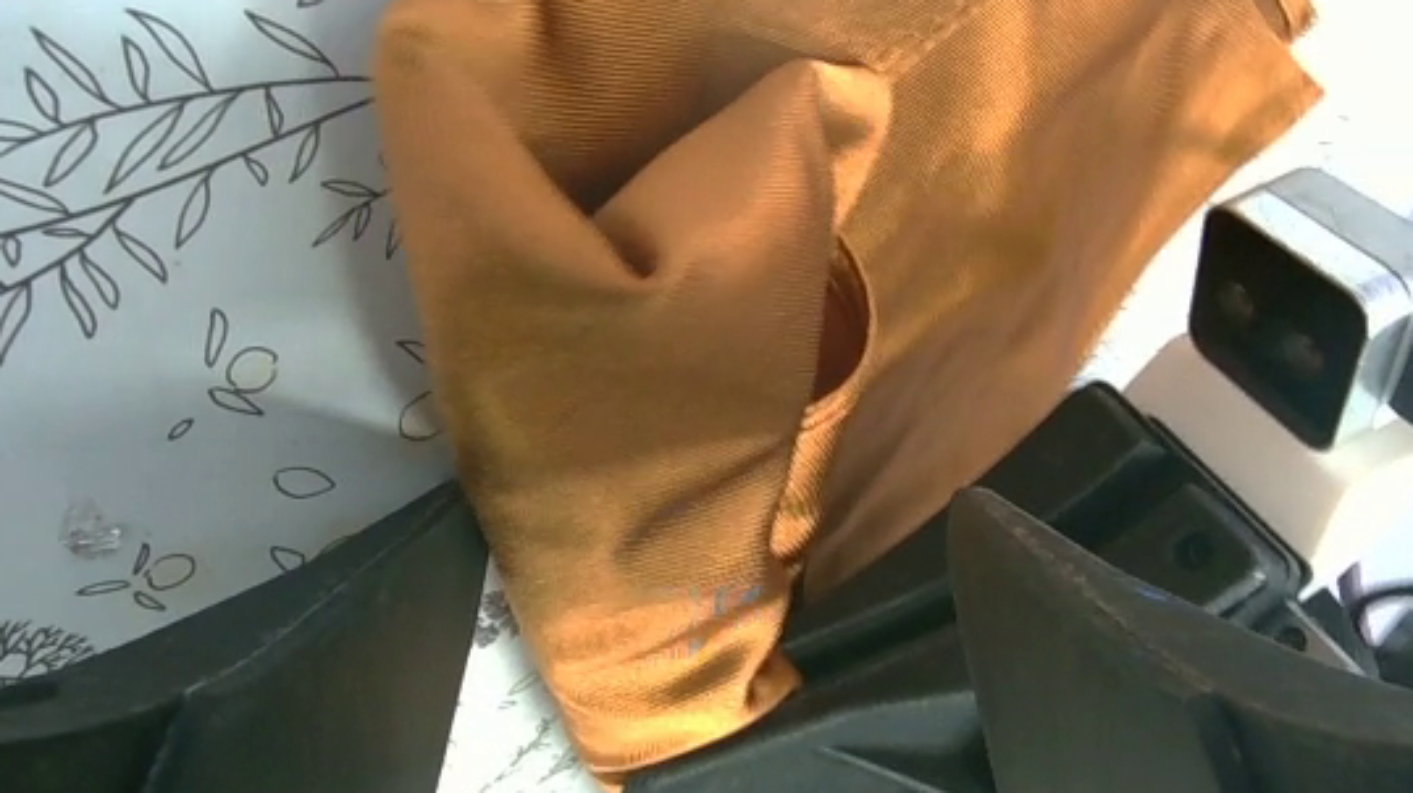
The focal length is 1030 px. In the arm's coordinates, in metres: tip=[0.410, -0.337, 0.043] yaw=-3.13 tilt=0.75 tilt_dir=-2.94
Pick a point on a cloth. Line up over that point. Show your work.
Cloth: pixel (802, 127)
Where the gripper would land: (710, 509)
Offset right in the image ≈ 0.018 m
Offset up in the image ≈ 0.053 m
Image right, in the arm's axes = (cos(yaw), sin(yaw)) = (cos(-3.13), sin(-3.13)) = (-1.000, -0.012)
Image up, in the arm's axes = (-sin(yaw), cos(yaw)) = (0.012, -1.000)
Move = offset right × image right + offset up × image up = 0.018 × (-1.000, -0.012) + 0.053 × (0.012, -1.000) = (-0.017, -0.053) m
Target = tip + move = (0.410, -0.337) + (-0.017, -0.053) = (0.393, -0.390) m
Length of the move = √((-0.017)² + (-0.053)²) = 0.056 m
Already lined up (within 0.02 m)? 0.056 ≥ 0.02, so no
